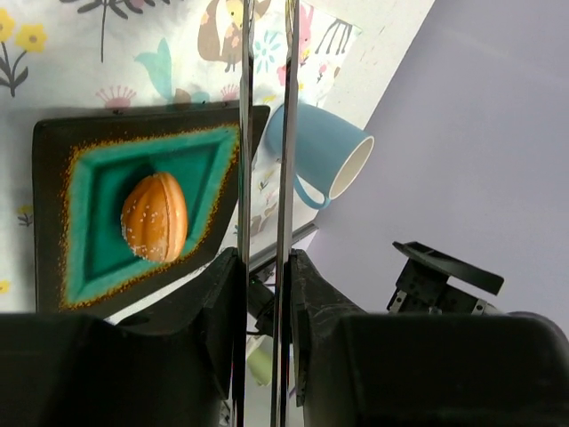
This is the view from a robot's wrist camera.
The z-distance from the camera to the point at (183,374) is 6 centimeters.
The z-distance from the camera to the point at (56,190) is 21 centimeters.
The z-distance from the camera to the point at (88,169) is 23 centimeters.
The z-distance from the camera to the point at (205,54) is 26 centimeters.
The z-distance from the camera to the point at (106,293) is 32 centimeters.
